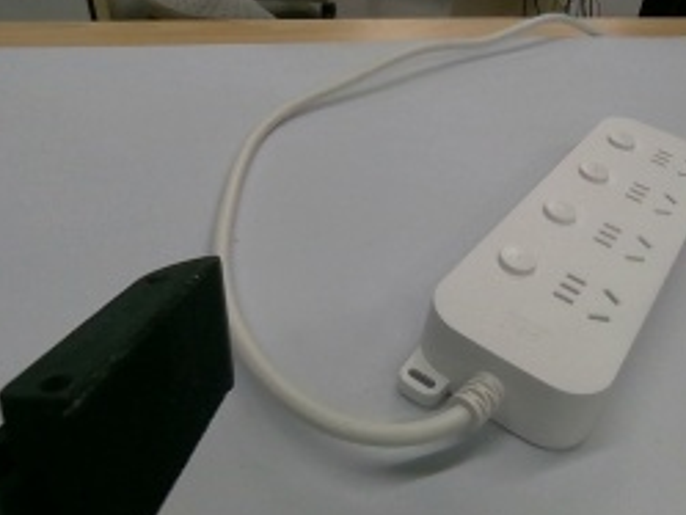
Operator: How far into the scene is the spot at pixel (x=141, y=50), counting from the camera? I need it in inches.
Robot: 16 inches
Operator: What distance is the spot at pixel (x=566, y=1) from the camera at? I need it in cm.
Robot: 152 centimeters
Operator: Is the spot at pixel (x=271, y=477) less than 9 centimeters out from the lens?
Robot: Nope
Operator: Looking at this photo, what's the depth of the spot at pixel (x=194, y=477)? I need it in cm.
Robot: 19 centimeters
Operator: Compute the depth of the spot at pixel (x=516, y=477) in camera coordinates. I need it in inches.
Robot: 7 inches
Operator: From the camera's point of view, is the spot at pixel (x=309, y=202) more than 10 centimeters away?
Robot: Yep
